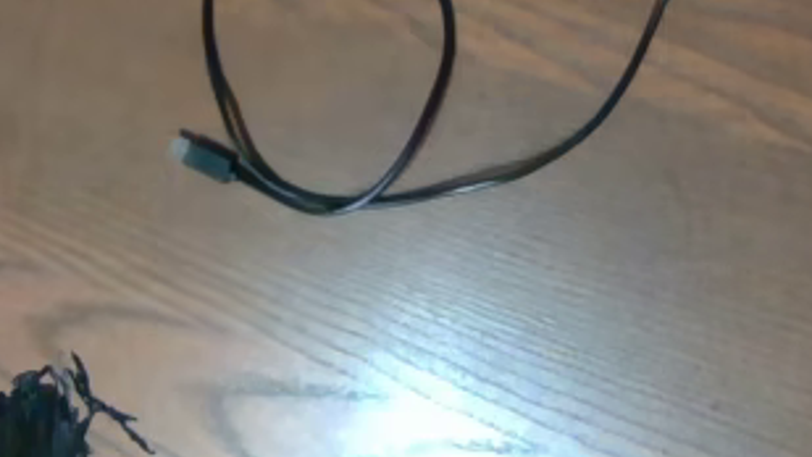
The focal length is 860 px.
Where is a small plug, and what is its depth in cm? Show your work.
Position in the image: (206, 153)
Edge pixels: (175, 141), (234, 171)
Span in the image = sqrt((234 - 175)^2 + (171 - 141)^2) = 66 px
True span: about 3.8 cm
Depth = focal length * true span / span in the image = 860 * 3.8 / 66 = 49.5 cm
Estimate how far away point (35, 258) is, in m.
0.49
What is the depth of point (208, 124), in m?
0.47
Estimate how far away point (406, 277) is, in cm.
44.3
